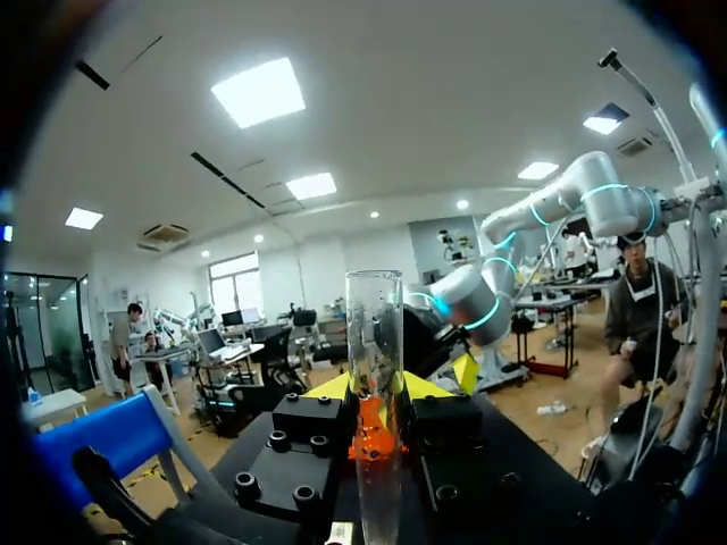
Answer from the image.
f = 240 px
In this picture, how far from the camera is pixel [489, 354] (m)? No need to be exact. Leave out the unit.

2.3

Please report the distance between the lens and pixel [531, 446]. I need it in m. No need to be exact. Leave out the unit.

0.3

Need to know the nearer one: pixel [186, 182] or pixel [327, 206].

pixel [186, 182]

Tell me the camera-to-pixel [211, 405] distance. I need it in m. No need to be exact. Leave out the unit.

1.8

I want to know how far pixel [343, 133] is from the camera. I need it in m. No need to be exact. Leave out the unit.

2.0

